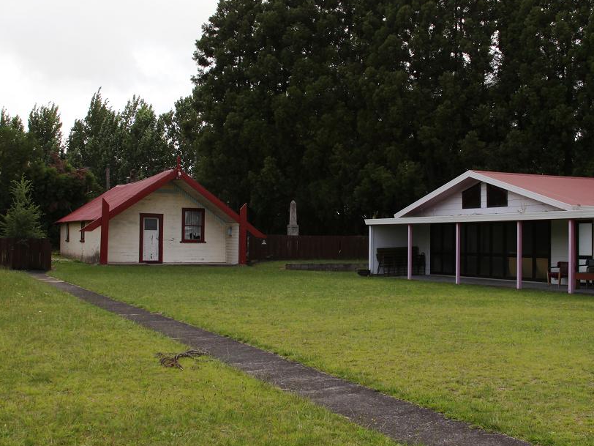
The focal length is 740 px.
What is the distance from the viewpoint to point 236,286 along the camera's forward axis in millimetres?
19990

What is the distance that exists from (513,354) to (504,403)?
2.69 meters

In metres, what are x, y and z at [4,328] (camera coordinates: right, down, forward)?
(-4.20, 1.52, 10.83)

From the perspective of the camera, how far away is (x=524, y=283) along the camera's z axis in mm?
21580

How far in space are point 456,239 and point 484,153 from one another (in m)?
9.84

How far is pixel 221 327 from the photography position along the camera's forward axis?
11.4 meters

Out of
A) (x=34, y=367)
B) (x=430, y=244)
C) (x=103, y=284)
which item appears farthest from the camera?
(x=430, y=244)

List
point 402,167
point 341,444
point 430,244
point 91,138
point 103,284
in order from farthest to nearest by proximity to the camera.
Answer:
point 91,138
point 402,167
point 430,244
point 103,284
point 341,444

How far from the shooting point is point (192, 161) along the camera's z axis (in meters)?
64.4

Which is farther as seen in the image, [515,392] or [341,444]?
[515,392]

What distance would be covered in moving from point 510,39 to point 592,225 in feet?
45.5

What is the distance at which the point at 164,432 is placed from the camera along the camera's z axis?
18.1 ft

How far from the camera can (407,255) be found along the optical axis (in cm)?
2641

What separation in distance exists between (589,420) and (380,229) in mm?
22271

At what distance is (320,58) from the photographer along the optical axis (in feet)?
123

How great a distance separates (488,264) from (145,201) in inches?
586

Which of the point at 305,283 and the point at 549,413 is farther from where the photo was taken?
the point at 305,283

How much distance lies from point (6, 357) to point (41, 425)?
10.4 ft

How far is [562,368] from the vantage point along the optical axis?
26.7 ft

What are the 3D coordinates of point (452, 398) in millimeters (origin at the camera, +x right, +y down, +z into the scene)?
(1413, 1588, 6624)

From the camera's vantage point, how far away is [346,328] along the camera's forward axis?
1138 centimetres

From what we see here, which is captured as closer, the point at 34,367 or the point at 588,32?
the point at 34,367

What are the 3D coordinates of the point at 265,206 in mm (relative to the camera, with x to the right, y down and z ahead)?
(-1570, -860, 37926)
